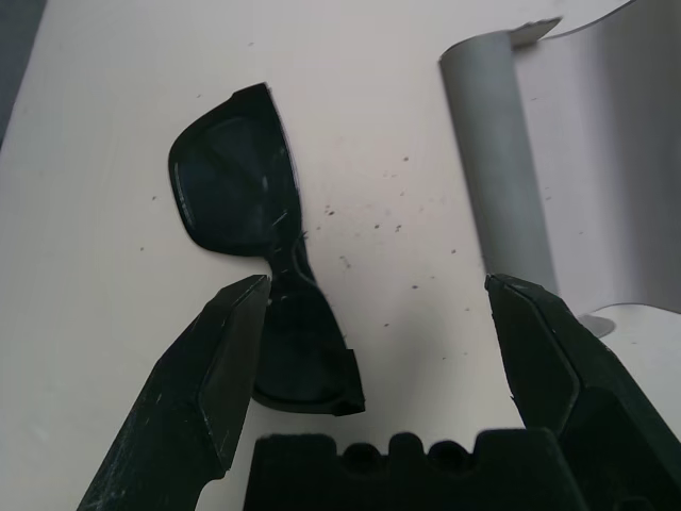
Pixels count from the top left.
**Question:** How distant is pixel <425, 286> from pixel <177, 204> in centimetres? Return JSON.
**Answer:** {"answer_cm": 12.0}

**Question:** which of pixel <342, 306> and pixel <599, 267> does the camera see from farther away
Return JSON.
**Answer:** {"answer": "pixel <599, 267>"}

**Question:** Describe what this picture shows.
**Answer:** An open black gripper is over a white surface dotted with dark specks, with black sunglasses on the left and a curled grey sheet-like object with a pale inner side on the right.

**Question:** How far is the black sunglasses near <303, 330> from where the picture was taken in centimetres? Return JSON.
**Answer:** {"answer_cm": 18.3}

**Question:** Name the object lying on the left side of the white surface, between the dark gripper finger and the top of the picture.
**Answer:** It is a pair of black sunglasses.

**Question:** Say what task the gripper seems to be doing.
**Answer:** The open gripper seems to be getting ready to pick up the sunglasses from the white surface.

